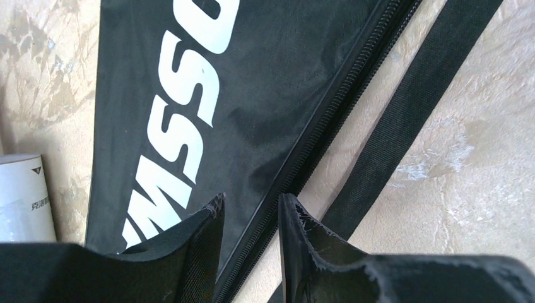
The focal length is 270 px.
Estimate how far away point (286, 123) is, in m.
0.150
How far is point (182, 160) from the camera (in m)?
0.184
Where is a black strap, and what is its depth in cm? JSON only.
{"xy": [465, 16], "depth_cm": 11.6}
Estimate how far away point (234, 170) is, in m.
0.168
